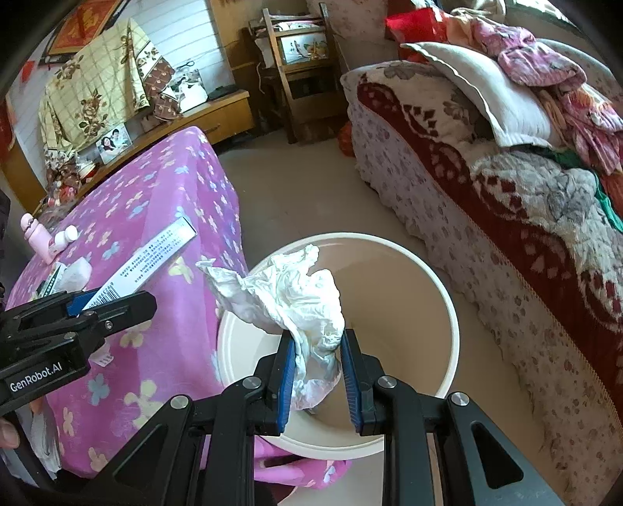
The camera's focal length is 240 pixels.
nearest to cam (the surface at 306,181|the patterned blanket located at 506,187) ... The patterned blanket located at 506,187
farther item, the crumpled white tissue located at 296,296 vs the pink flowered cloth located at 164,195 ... The pink flowered cloth
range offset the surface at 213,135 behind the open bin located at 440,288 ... 95.2 cm
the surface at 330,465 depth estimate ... 28.8 cm
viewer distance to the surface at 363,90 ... 48.8 cm
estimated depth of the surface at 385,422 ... 6.4 cm
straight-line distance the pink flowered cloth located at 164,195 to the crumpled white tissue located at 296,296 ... 33.8 cm
